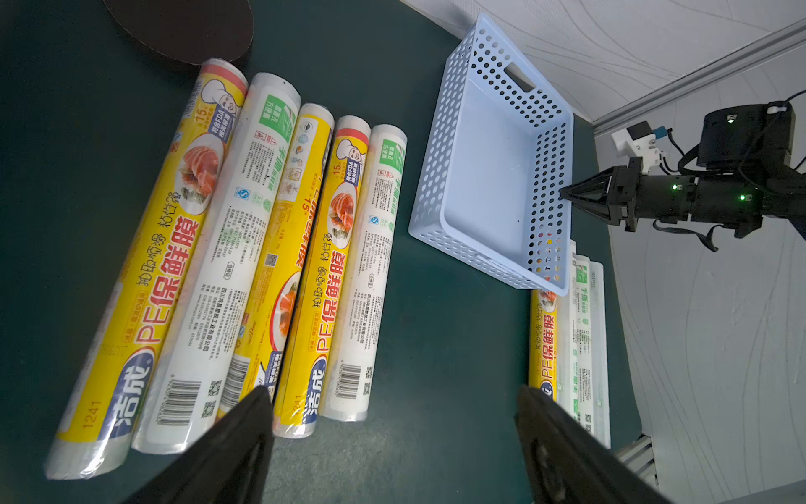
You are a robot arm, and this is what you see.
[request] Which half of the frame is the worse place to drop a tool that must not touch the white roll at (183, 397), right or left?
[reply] left
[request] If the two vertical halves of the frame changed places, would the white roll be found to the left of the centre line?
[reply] no
